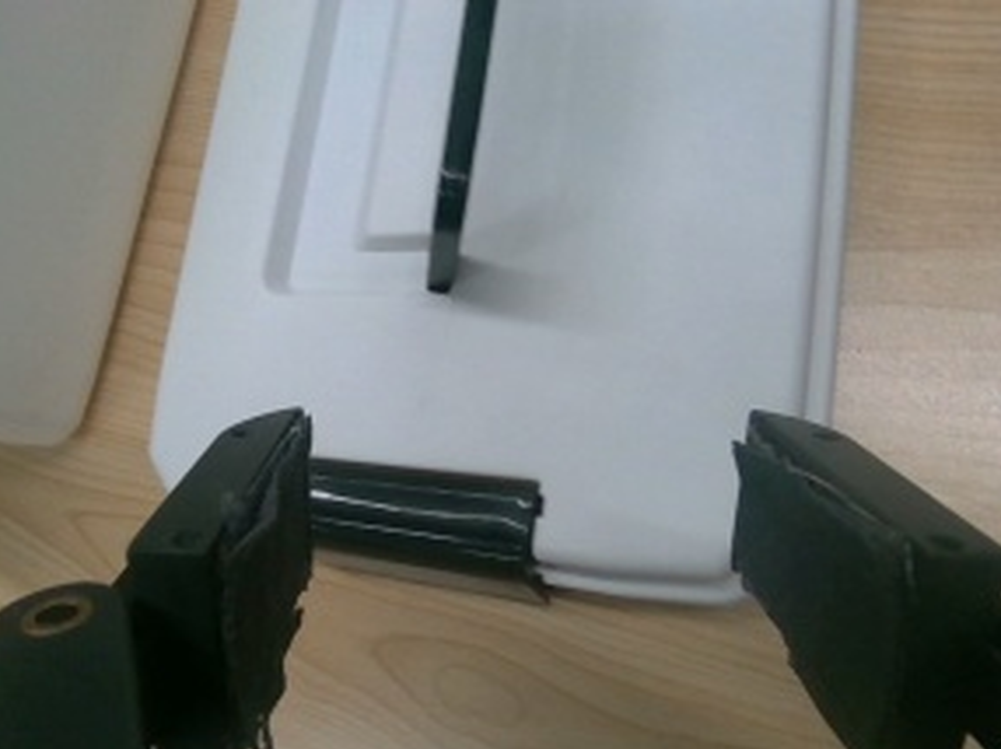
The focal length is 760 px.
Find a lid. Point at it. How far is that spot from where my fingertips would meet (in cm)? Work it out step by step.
Where the fingertips would meet: pixel (516, 478), depth ≈ 11.2 cm
Lid: pixel (628, 264), depth ≈ 17.2 cm
Ahead = object depth − fingertip depth = 17.2 − 11.2 = 6.0 cm
Right of the fingertips ≈ 3.0 cm
Down from the fingertips ≈ -4.4 cm
Straight-line distance = √(ahead² + right² + down²) = √(6.0² + 3.0² + (-4.4)²) = 8.0 cm
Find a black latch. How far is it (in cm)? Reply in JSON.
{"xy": [425, 512], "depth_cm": 17.8}
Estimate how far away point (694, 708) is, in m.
0.175
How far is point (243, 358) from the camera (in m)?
0.211
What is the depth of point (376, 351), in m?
0.194
